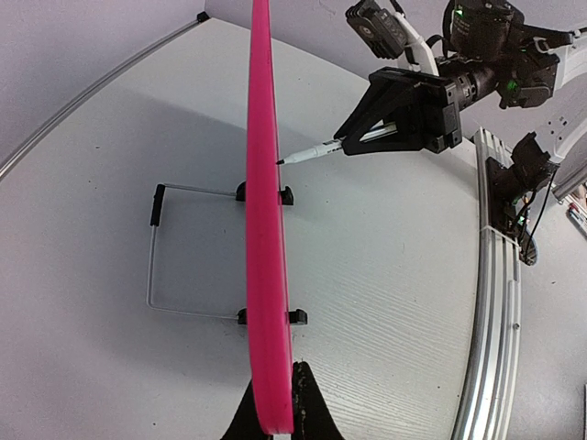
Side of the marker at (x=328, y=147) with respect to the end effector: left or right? right
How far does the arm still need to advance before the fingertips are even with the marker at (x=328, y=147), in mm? 197
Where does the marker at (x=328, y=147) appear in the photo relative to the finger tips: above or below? above
